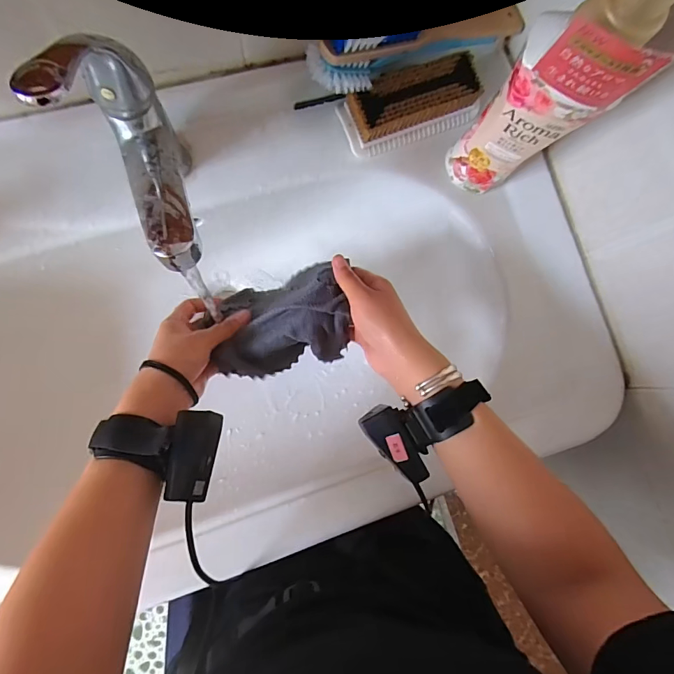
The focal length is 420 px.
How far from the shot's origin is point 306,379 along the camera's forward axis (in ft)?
1.78

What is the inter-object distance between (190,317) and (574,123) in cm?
38.5

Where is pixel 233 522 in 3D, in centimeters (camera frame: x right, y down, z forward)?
(-9.9, 17.7, 40.1)

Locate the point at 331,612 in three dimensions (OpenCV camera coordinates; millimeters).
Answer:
(-5, 216, 330)

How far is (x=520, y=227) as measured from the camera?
1.601 feet

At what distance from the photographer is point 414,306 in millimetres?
545

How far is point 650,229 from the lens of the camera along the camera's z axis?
380mm

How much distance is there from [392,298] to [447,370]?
0.08 meters

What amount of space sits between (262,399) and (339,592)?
24.6cm

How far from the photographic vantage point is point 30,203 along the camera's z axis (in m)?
0.41

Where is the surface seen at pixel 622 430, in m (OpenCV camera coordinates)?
(0.323, 0.106, 0.475)

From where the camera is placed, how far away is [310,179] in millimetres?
467

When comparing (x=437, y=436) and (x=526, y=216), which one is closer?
(x=437, y=436)

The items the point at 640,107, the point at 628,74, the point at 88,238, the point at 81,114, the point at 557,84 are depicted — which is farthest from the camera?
the point at 88,238

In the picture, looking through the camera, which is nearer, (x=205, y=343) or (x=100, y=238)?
(x=205, y=343)

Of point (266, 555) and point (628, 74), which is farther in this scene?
point (266, 555)

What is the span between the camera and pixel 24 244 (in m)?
0.42

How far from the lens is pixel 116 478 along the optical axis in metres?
0.31

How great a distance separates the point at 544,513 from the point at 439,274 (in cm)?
30.1

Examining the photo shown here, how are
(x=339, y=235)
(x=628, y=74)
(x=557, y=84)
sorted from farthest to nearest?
1. (x=339, y=235)
2. (x=557, y=84)
3. (x=628, y=74)

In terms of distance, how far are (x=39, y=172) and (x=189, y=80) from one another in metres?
0.17

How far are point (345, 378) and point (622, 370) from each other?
0.31 meters

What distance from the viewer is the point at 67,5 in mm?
319
